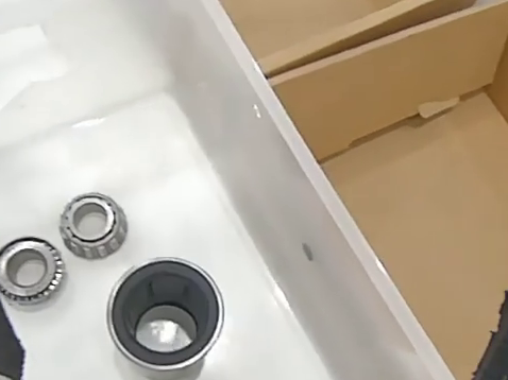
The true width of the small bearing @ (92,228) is 4 centimeters.
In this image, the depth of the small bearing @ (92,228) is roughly 30 centimeters.
